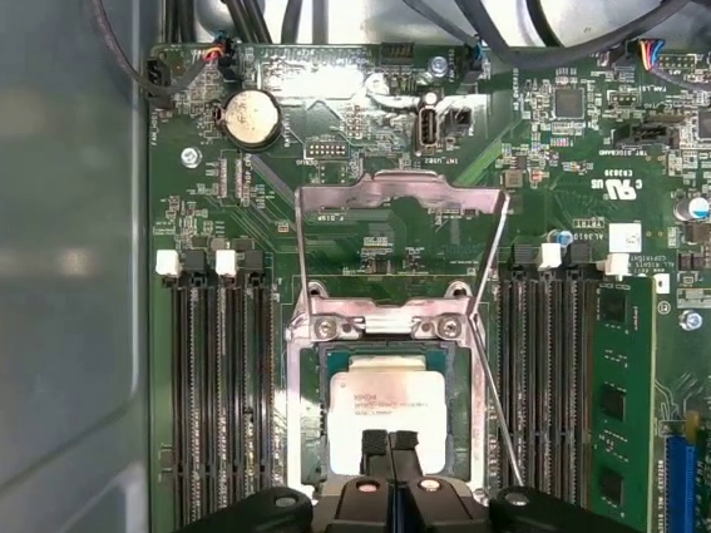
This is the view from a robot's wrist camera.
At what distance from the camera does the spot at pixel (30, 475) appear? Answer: About 12.5 centimeters.
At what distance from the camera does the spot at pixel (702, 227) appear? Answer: About 19.0 centimeters.
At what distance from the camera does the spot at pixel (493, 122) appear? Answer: About 19.2 centimeters.
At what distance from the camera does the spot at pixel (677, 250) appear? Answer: About 19.4 centimeters.
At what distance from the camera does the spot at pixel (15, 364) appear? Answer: About 11.9 centimeters.
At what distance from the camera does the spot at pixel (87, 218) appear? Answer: About 15.1 centimeters.
